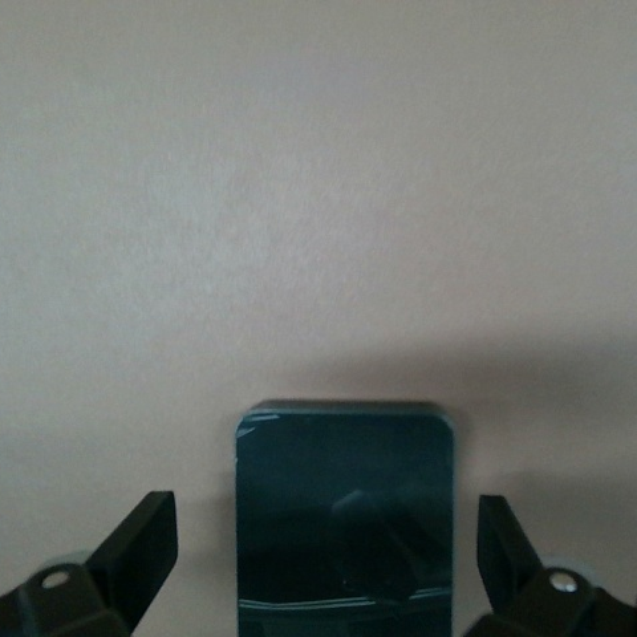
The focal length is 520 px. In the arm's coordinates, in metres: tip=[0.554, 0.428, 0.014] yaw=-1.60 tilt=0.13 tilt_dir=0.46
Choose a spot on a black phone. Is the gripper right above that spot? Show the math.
Black phone: at (343, 519)
Where the gripper would land: (333, 503)
Gap right in the picture ≈ 0.003 m
Gap up in the picture ≈ -0.005 m
Picture right, in the arm's axes = (cos(yaw), sin(yaw)) = (cos(-1.60), sin(-1.60)) = (-0.029, -1.000)
Picture up, in the arm's axes = (-sin(yaw), cos(yaw)) = (1.000, -0.029)
Move = gap right × picture right + gap up × picture up = 0.003 × (-0.029, -1.000) + (-0.005) × (1.000, -0.029) = (-0.005, -0.003) m
Goal = tip + move = (0.554, 0.428) + (-0.005, -0.003) = (0.549, 0.425) m
Length of the move = √((-0.005)² + (-0.003)²) = 0.006 m
Lined up (within 0.02 m)? 0.006 < 0.02, so yes
